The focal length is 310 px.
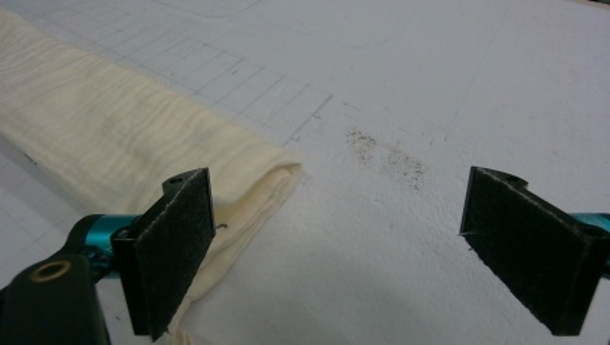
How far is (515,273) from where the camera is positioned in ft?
0.254

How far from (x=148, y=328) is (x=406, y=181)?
0.439 ft

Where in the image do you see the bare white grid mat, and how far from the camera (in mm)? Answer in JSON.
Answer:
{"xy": [403, 86], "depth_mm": 215}

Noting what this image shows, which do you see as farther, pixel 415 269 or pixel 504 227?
pixel 415 269

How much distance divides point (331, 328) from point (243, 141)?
3.53 inches

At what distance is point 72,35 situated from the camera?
25.8cm

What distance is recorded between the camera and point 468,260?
137mm

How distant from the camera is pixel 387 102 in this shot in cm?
20.4

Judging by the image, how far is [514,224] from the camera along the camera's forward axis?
0.077 metres

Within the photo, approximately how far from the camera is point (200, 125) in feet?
0.519

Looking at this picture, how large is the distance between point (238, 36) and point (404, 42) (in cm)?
13.6

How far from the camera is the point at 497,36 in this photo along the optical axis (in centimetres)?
25.9

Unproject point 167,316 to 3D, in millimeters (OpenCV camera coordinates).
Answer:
(-31, 33, 71)

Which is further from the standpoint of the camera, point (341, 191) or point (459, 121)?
point (459, 121)

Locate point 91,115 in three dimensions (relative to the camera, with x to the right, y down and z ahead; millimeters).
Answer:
(-116, -31, 169)

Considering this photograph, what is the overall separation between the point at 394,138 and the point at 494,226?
105 millimetres

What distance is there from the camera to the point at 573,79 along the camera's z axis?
22.1cm

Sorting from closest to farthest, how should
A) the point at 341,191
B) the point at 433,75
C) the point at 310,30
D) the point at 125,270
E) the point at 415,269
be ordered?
1. the point at 125,270
2. the point at 415,269
3. the point at 341,191
4. the point at 433,75
5. the point at 310,30
